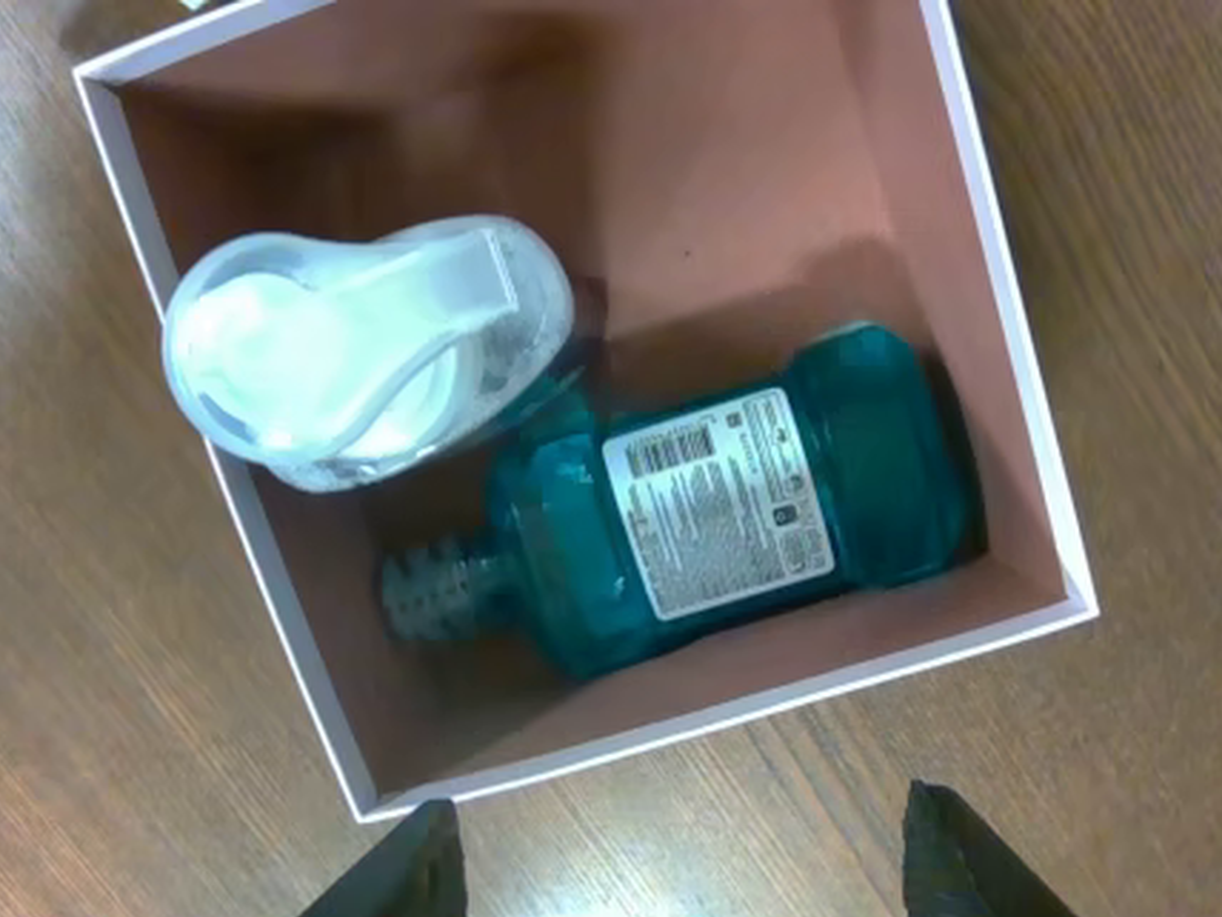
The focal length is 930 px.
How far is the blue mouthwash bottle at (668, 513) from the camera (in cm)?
28.4
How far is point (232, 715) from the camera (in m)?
0.328
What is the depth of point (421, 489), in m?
0.308
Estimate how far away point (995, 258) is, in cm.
21.2
